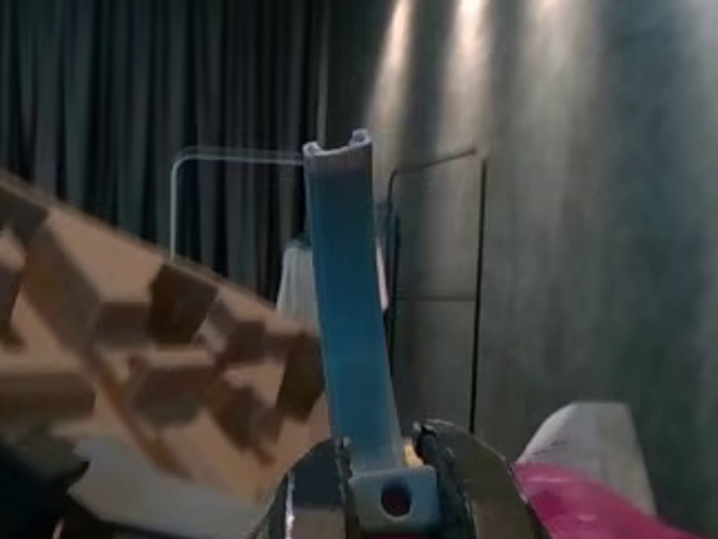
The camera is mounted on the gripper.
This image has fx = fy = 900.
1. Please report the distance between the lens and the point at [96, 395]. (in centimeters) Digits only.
45.1
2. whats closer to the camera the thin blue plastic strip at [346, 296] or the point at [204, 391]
thin blue plastic strip at [346, 296]
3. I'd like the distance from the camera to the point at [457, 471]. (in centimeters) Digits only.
9.2
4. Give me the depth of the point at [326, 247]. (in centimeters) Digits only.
11.1
